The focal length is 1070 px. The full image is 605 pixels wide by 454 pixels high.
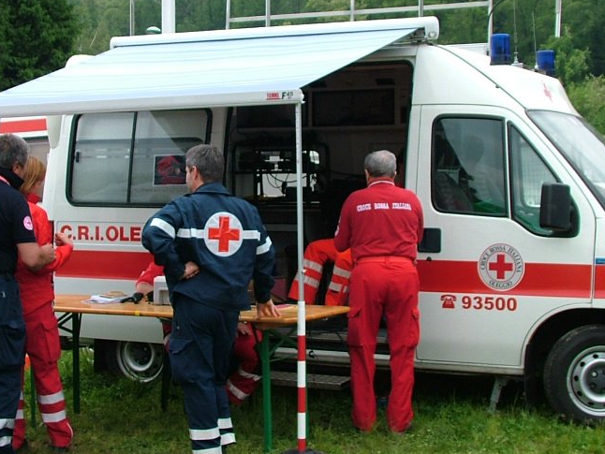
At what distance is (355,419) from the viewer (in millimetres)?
7037

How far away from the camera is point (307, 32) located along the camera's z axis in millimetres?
7850

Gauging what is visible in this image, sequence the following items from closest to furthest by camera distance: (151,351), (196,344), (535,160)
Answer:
(196,344) → (535,160) → (151,351)

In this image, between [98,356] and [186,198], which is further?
[98,356]

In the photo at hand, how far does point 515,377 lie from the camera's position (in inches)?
286

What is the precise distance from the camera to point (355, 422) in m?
7.07

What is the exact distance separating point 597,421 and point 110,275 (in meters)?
3.68

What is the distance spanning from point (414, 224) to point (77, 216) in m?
2.88

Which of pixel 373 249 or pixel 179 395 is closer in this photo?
pixel 373 249

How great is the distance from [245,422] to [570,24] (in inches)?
268

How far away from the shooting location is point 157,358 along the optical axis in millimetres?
8410

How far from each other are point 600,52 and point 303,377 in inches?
412

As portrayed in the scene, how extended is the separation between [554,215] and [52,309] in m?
3.18

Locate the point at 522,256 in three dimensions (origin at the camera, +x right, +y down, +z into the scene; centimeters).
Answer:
(143, 19, 703)

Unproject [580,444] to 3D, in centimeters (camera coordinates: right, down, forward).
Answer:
(165, 129, 646)

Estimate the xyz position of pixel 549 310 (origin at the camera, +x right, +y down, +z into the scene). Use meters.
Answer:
(1.59, 0.54, 6.96)

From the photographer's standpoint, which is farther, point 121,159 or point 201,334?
point 121,159

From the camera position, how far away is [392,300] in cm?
678

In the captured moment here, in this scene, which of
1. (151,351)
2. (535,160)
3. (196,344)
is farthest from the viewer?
(151,351)

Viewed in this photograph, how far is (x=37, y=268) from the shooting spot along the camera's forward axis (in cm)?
603

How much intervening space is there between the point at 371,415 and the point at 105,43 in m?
39.1

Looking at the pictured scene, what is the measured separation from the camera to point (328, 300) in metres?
7.44

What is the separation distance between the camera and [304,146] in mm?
9033
